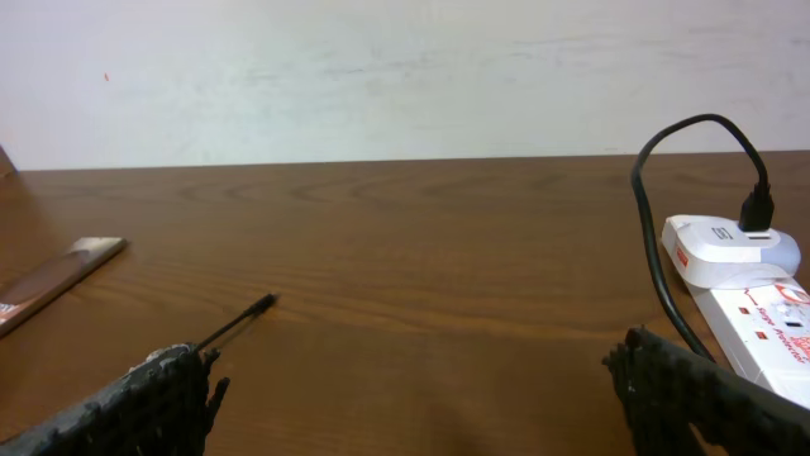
[request] Is the white adapter seen at (x=735, y=265) positioned to the left or right of the gripper in this frame? Reply in plain English.
[reply] right
[request] How far must you still advance to be level with the white adapter seen at (x=735, y=265)? Use meters. Reply in plain English.
[reply] The white adapter seen at (x=735, y=265): 0.182 m.
